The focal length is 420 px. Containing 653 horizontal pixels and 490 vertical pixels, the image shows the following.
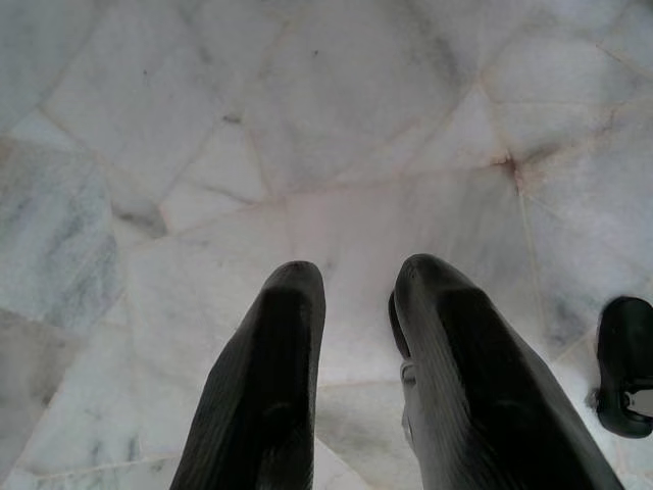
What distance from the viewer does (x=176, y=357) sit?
73.0 cm

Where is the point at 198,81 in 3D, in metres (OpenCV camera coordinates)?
(-0.239, -0.297, 0.738)

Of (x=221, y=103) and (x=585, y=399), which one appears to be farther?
(x=221, y=103)

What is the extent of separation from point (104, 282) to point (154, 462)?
338 mm

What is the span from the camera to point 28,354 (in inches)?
30.99

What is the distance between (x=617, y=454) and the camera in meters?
0.606

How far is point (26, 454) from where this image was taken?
783mm

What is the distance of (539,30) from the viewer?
64.5 centimetres

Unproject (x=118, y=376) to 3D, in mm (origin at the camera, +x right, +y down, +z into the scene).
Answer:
(-388, 238, 749)

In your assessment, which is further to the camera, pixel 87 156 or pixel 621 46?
pixel 87 156

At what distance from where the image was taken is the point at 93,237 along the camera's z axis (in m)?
0.767

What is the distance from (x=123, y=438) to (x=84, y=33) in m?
0.795

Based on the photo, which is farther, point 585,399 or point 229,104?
point 229,104

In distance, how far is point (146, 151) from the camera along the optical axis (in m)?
0.755

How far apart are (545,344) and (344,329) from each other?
0.309 metres

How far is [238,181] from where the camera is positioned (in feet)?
2.350

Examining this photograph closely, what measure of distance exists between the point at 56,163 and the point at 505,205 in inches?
32.81

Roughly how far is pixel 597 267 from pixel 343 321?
0.396 meters

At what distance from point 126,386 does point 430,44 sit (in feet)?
2.615

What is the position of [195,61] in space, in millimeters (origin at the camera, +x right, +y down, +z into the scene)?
(-246, -335, 743)

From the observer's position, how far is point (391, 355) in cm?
66.0
